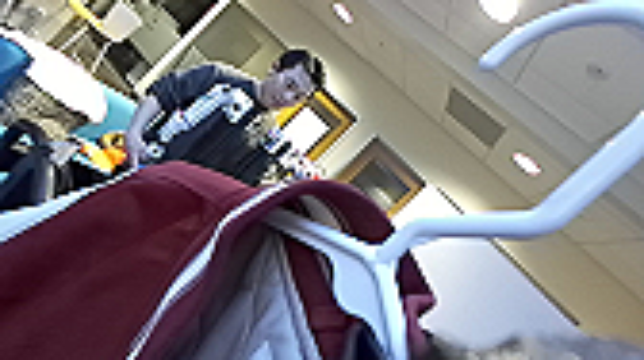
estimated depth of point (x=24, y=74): 1.48 metres.
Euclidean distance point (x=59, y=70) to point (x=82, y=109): 0.19 metres.
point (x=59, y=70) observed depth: 1.60 metres.
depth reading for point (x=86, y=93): 1.70 metres.
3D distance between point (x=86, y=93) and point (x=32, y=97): 0.23 metres.
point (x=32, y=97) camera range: 1.51 metres.
